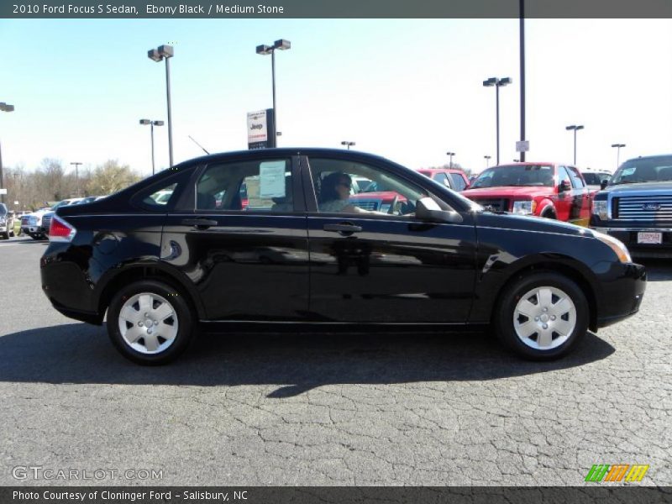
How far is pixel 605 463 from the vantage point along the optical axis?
114 inches

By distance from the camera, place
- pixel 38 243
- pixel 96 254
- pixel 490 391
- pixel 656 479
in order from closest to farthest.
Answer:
pixel 656 479, pixel 490 391, pixel 96 254, pixel 38 243

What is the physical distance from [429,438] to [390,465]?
1.32 ft

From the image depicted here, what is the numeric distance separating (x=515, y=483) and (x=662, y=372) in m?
2.19

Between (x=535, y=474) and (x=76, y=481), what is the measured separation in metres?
2.32

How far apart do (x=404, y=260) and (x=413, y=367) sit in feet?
2.82

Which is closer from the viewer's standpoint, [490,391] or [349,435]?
[349,435]

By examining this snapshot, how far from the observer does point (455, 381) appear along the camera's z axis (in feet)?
13.6

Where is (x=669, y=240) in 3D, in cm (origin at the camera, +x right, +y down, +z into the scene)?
(509, -17, 853)

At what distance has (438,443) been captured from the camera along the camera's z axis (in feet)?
10.3

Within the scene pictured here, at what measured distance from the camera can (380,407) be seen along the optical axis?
3.68 meters

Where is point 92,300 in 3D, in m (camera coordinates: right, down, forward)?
(-2.02, 0.40, 4.65)

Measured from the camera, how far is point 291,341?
5.30m

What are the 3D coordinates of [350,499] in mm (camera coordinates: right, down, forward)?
(69, 1165, 2631)

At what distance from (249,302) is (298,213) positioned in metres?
0.83

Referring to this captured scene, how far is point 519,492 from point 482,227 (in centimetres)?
227

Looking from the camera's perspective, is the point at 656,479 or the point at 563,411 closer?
the point at 656,479

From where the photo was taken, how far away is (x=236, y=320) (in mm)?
4586

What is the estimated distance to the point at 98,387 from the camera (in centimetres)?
417

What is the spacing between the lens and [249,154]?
15.7 ft

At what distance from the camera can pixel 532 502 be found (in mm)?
2572

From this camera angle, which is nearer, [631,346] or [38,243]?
[631,346]

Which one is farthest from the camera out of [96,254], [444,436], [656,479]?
[96,254]
